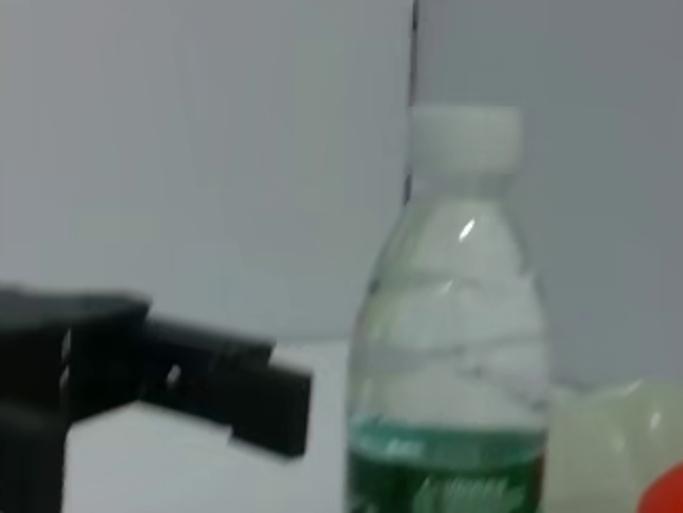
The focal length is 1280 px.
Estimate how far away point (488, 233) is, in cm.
35.8
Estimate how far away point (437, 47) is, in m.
0.943
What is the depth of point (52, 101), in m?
0.846
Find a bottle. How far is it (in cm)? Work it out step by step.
Pixel: (452, 335)
Edges: (346, 422), (546, 433)
Apparent size = sqrt((546 - 346)^2 + (433 - 422)^2) = 200 px
Actual size ≈ 5.7 cm
Depth = focal length * actual size / apparent size = 1280 * 5.7 / 200 = 36.5 cm
